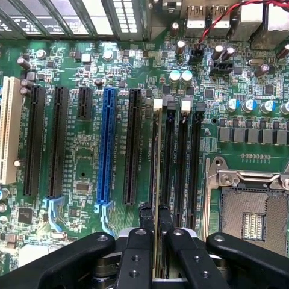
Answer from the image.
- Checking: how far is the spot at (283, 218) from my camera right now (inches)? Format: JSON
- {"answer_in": 7.0}
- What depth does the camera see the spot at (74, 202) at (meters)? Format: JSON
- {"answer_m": 0.190}
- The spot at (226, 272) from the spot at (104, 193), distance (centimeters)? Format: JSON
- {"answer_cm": 10.6}
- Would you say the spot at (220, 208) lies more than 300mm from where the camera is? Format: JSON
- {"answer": false}
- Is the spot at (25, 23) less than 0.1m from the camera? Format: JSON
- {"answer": false}
